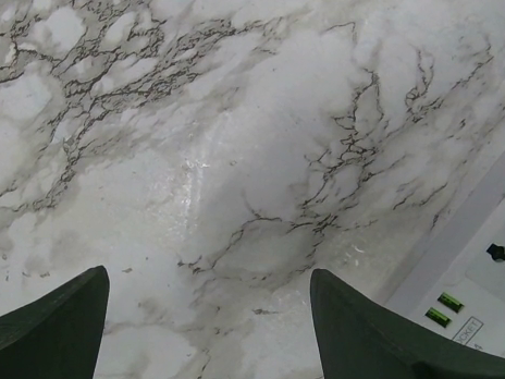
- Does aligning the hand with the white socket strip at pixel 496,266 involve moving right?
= Yes.
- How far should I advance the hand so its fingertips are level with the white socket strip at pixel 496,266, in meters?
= 0.03
